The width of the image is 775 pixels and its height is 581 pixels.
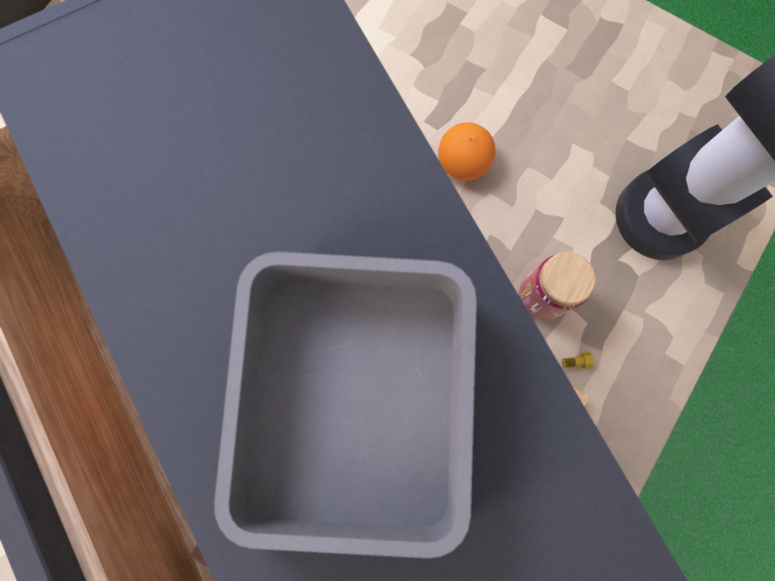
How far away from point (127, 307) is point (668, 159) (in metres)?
0.62

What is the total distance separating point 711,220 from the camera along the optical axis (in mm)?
669

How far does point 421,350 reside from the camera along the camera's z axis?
241 millimetres

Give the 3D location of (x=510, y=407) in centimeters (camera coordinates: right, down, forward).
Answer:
(4.9, 4.7, 24.0)

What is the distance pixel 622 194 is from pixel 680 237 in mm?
93

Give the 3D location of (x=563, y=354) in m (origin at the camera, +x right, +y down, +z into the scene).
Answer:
(0.227, 0.083, 0.786)

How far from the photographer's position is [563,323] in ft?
2.60

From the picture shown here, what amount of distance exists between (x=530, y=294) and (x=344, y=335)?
0.53 m

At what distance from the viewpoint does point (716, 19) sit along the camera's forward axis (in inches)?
76.40

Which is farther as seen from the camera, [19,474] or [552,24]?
[552,24]

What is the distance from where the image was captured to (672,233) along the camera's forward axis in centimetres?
77.6

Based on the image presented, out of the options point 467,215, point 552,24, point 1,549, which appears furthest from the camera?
point 552,24

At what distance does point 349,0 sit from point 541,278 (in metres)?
0.50

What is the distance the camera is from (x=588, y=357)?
2.515 ft

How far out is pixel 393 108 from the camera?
0.867 feet

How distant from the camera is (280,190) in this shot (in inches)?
10.09

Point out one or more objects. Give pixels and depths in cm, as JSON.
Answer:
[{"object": "bolt", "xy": [580, 361], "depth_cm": 76.9}]

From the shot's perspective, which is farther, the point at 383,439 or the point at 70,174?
the point at 70,174
